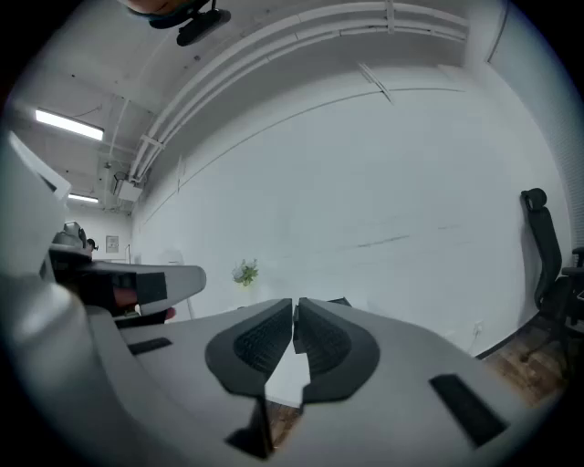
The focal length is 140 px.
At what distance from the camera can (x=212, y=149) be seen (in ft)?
4.019

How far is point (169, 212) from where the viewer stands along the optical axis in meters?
1.515

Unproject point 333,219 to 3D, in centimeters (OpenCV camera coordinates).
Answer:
(21.3, -7.3, 75.1)

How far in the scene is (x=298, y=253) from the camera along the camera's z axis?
810 millimetres

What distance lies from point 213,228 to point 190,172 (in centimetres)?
90.7

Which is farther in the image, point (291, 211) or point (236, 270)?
point (291, 211)

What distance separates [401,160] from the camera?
0.623m

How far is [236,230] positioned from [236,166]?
54.8cm

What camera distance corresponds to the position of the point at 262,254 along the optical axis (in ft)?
2.954

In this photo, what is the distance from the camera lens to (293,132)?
88.4 centimetres

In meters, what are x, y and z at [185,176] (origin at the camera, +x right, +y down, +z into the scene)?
(-1.368, -0.701, 1.397)

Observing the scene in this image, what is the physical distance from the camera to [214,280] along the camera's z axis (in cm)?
106.6

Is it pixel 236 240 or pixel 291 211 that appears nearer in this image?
pixel 291 211

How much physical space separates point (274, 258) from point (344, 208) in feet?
1.712

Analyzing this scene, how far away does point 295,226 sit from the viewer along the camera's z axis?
0.829 meters

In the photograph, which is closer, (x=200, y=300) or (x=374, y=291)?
(x=374, y=291)

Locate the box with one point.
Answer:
(341, 301)

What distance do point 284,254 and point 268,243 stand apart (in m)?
0.131
